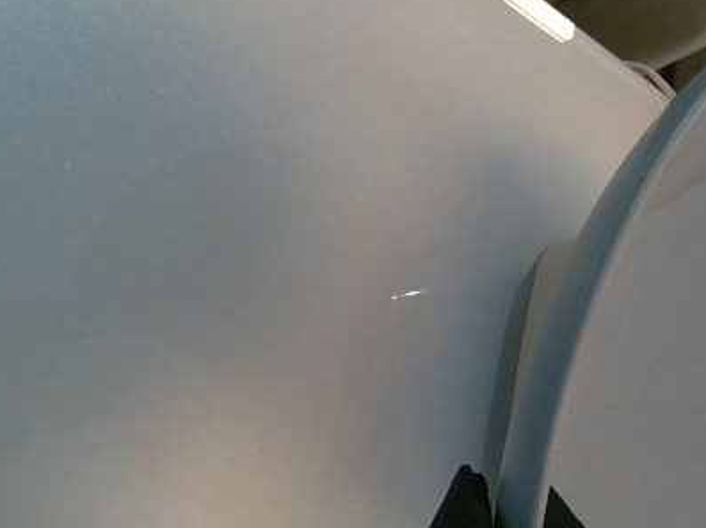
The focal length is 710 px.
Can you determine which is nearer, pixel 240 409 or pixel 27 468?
pixel 27 468

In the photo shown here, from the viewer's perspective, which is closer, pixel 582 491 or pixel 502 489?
pixel 502 489

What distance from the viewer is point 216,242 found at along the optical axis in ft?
1.36

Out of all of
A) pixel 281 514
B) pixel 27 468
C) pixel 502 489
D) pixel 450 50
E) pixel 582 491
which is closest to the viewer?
pixel 502 489

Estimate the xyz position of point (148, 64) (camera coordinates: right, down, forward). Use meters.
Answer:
(-0.112, -0.109, 0.421)

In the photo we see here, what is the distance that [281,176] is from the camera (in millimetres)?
445

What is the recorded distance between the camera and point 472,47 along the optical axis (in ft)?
1.79

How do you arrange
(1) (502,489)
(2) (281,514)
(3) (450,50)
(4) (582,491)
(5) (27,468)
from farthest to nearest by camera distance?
(3) (450,50)
(2) (281,514)
(5) (27,468)
(4) (582,491)
(1) (502,489)

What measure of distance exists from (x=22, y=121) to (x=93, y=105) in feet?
0.12

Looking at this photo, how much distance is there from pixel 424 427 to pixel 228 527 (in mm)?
139

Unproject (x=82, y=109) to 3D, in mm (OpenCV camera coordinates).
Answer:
(-140, -79, 397)

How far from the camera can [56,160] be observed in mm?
385

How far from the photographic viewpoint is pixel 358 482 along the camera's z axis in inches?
16.69

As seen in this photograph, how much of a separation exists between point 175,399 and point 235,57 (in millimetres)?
206

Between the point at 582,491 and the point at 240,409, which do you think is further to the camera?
the point at 240,409

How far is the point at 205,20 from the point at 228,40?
0.64 inches

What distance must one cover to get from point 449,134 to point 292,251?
15.6cm

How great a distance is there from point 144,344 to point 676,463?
1.025 feet

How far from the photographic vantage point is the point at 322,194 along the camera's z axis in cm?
45.6

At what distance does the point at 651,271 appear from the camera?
11.8 centimetres

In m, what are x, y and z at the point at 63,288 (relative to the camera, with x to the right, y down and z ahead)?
(-0.144, 0.013, 0.372)

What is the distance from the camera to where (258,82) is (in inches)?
17.80

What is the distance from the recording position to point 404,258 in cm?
47.4
